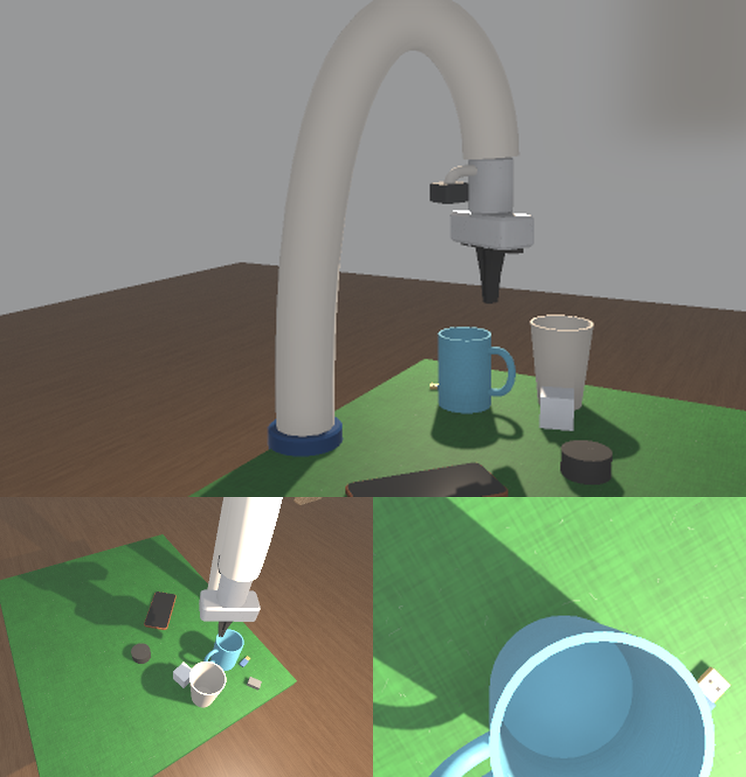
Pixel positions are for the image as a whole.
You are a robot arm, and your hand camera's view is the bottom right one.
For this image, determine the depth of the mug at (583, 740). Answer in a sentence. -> Measured from the camera, the mug at (583, 740) is 28.3 centimeters away.
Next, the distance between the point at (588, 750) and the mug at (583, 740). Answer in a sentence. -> Measured in 3D, the distance from the point at (588, 750) to the mug at (583, 740) is 0.5 centimeters.
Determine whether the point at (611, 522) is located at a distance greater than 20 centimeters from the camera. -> yes
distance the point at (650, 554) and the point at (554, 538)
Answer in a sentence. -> Going straight from the point at (650, 554) to the point at (554, 538) covers 4.6 centimeters.
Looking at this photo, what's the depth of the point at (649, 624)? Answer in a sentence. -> The camera sees the point at (649, 624) at a depth of 28.6 centimeters.
